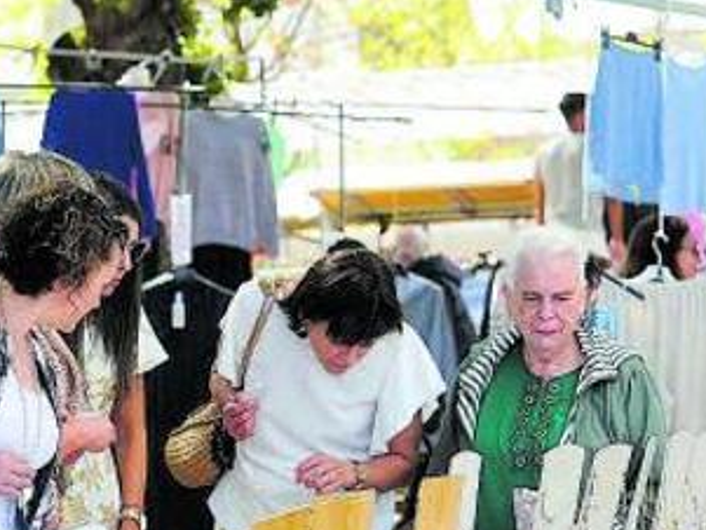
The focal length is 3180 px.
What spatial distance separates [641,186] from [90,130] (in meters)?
2.07

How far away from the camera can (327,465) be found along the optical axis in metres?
7.08

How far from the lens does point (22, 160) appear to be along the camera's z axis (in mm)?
5556

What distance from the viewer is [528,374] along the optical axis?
6.94m

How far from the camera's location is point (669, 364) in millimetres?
10760

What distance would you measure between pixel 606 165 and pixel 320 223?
8587 millimetres

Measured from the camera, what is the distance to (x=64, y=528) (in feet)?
20.8

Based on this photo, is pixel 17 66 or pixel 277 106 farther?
pixel 17 66

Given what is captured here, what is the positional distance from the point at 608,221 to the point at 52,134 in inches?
121

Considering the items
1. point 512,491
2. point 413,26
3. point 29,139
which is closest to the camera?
point 512,491

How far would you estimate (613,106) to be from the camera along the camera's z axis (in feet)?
37.7

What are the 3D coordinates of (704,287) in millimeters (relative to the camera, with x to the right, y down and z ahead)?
(1191, 76, 10789)

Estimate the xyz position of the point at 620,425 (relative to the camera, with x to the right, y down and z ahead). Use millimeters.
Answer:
(579, 348, 6883)

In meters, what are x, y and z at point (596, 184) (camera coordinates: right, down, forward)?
(0.88, -0.29, 11.49)

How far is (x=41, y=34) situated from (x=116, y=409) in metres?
21.4

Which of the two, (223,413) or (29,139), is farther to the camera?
(29,139)

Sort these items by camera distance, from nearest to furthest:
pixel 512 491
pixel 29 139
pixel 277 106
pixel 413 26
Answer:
pixel 512 491
pixel 277 106
pixel 29 139
pixel 413 26

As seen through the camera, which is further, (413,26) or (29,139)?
(413,26)

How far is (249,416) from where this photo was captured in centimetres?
722

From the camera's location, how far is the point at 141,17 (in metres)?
12.6

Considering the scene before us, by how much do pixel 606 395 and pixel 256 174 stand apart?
4.76 meters

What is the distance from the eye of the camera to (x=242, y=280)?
1165 centimetres

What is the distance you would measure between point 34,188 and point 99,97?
5.59 meters
